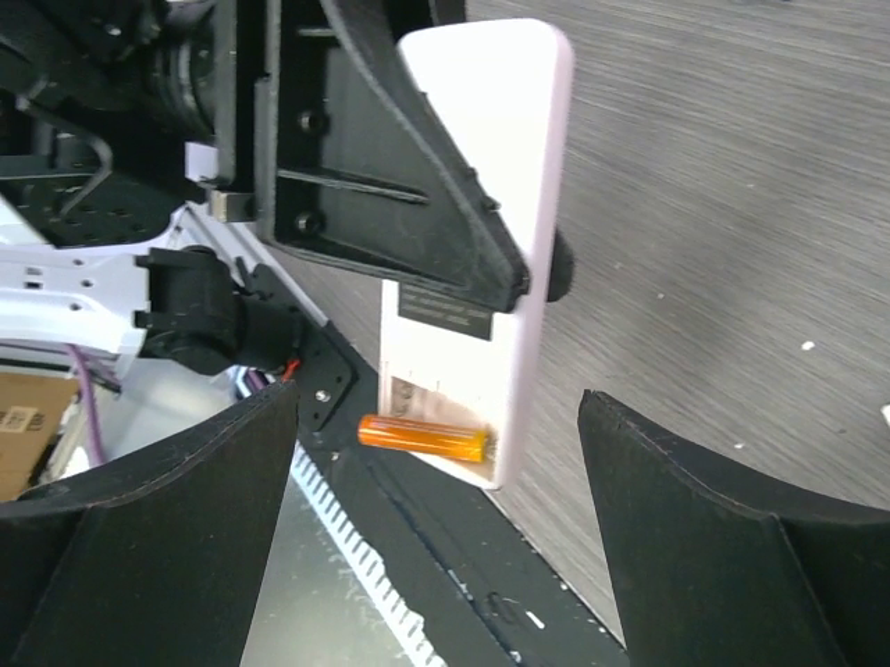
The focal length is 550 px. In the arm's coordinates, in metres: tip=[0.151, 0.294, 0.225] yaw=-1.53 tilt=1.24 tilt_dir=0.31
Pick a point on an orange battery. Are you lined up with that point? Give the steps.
Orange battery: at (459, 443)
Spot straight below the gripper: (475, 406)
Error right in the image ~ -0.008 m
Error up in the image ~ -0.011 m
Image right, in the arm's axes = (cos(yaw), sin(yaw)) = (cos(-1.53), sin(-1.53)) = (0.041, -0.999)
Image up, in the arm's axes = (-sin(yaw), cos(yaw)) = (0.999, 0.041)
Move = error right * image right + error up * image up = -0.008 * (0.041, -0.999) + (-0.011) * (0.999, 0.041) = (-0.011, 0.008) m
Target = tip + move = (0.151, 0.294) + (-0.011, 0.008) = (0.140, 0.302) m
Length of the move = sqrt((-0.011)**2 + 0.008**2) = 0.014 m
Lined up (within 0.02 m)? 0.014 < 0.02, so yes
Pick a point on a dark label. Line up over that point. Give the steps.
Dark label: at (424, 306)
Spot straight below the gripper: (475, 406)
Error right in the image ~ -0.010 m
Error up in the image ~ 0.030 m
Image right, in the arm's axes = (cos(yaw), sin(yaw)) = (cos(-1.53), sin(-1.53)) = (0.041, -0.999)
Image up, in the arm's axes = (-sin(yaw), cos(yaw)) = (0.999, 0.041)
Move = error right * image right + error up * image up = -0.010 * (0.041, -0.999) + 0.030 * (0.999, 0.041) = (0.030, 0.011) m
Target = tip + move = (0.151, 0.294) + (0.030, 0.011) = (0.181, 0.305) m
Length of the move = sqrt(0.030**2 + 0.011**2) = 0.032 m
Lined up before the move (within 0.02 m)? 0.032 >= 0.02, so no
